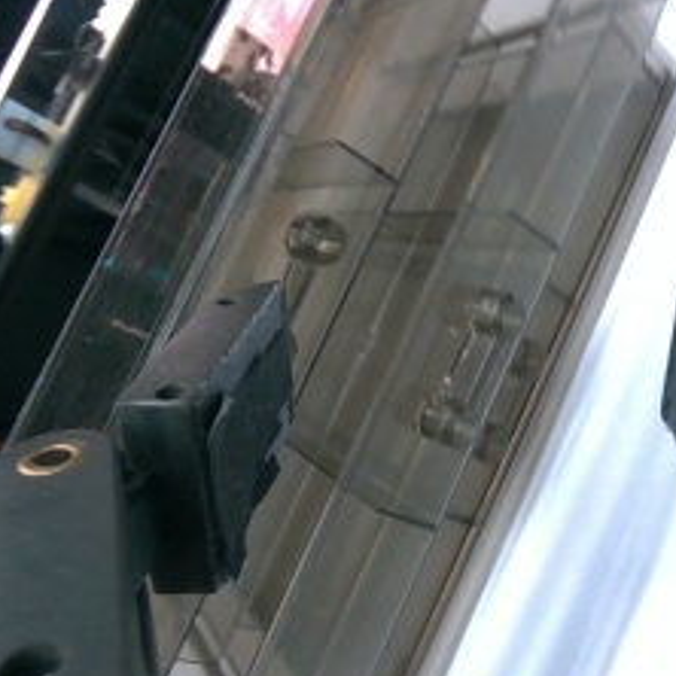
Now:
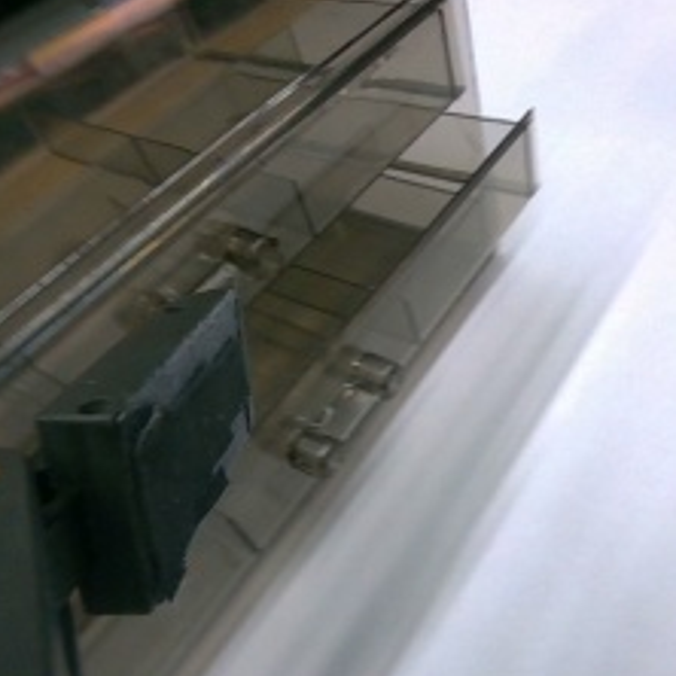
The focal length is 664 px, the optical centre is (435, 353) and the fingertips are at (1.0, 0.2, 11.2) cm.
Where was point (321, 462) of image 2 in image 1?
[445, 430]
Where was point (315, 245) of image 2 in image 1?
[403, 185]
